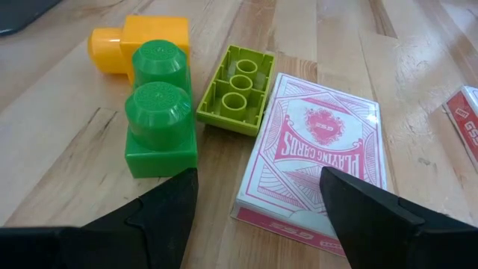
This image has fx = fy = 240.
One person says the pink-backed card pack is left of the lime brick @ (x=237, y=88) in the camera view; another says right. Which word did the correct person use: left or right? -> Right.
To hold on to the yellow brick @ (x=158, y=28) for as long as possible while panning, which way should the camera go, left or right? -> Left.
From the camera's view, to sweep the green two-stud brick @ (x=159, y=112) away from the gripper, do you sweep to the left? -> Yes.
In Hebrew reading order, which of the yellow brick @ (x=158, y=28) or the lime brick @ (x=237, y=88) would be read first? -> The lime brick.
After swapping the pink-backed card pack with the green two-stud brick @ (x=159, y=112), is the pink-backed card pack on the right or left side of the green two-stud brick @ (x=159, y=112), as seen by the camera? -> Left.
